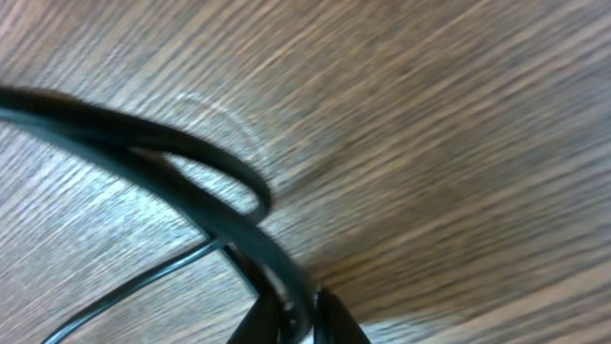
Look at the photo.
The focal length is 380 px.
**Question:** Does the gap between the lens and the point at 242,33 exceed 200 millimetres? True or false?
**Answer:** false

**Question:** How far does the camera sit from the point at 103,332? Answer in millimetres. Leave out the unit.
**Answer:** 124

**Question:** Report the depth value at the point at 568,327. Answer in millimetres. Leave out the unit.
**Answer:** 83

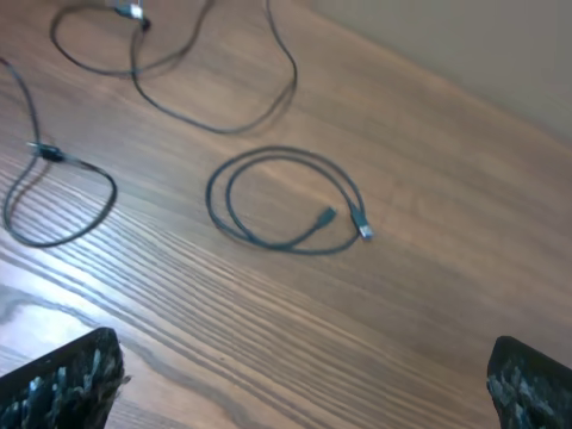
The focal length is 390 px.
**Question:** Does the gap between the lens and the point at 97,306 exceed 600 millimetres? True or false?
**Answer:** false

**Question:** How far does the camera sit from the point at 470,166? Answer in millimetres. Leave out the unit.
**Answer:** 579

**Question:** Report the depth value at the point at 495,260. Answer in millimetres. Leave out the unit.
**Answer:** 498

